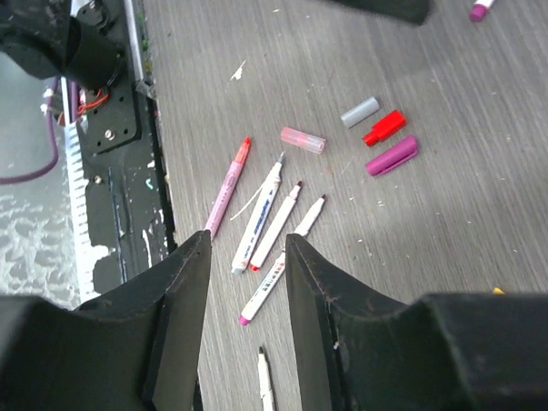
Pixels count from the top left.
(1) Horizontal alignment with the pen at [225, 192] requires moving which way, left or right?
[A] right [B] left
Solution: [B] left
